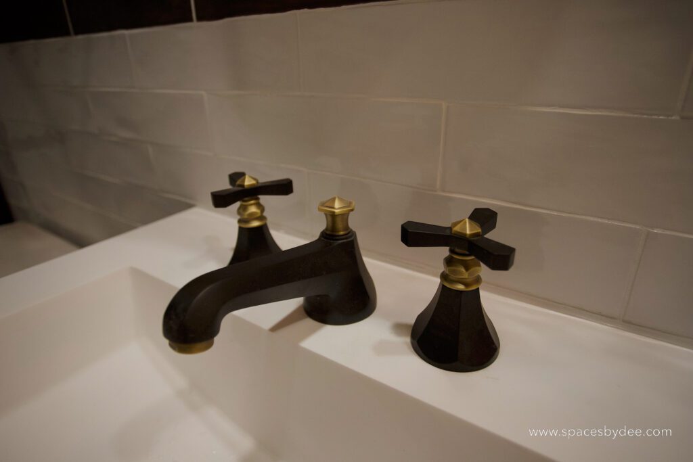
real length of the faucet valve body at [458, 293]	91 mm.
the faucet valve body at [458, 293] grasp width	43 mm.
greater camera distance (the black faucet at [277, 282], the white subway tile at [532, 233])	The white subway tile.
